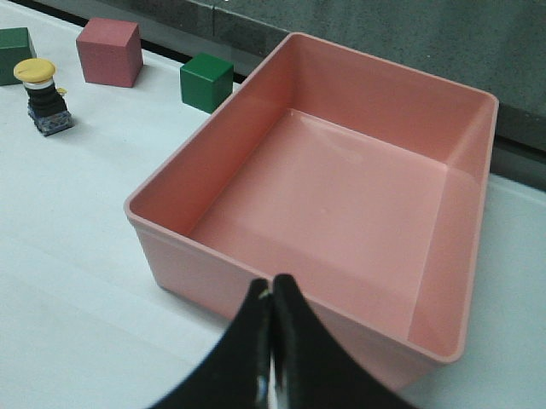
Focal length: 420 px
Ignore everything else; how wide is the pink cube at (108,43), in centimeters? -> 8.1
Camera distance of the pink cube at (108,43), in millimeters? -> 505
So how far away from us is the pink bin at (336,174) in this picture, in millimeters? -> 482
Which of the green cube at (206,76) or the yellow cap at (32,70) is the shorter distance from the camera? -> yellow cap
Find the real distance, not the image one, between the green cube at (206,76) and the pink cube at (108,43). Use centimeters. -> 12.3
